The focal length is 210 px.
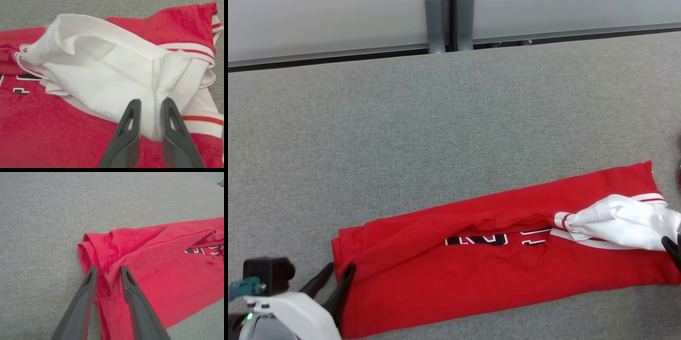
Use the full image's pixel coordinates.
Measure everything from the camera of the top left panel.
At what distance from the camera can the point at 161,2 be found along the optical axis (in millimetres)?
218

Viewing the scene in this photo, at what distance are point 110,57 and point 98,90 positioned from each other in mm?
22

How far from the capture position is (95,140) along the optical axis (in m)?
0.162

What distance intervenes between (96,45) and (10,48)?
0.098 m

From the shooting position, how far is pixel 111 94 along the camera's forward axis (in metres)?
0.128

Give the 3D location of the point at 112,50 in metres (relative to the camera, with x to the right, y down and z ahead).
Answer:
(0.000, -0.021, 0.132)

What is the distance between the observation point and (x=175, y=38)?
0.486ft

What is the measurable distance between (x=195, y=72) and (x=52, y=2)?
20.6 cm

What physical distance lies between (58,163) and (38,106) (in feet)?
0.161

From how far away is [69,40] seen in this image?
12.9cm

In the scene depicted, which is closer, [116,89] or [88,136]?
[116,89]

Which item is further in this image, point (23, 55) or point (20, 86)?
point (20, 86)

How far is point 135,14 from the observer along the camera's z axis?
0.219 m

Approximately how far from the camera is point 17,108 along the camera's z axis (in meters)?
0.191

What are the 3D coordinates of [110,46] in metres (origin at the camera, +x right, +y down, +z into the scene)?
(-0.001, -0.023, 0.132)

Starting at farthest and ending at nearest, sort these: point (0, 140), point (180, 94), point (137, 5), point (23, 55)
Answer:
point (137, 5), point (0, 140), point (23, 55), point (180, 94)

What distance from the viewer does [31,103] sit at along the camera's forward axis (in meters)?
0.189
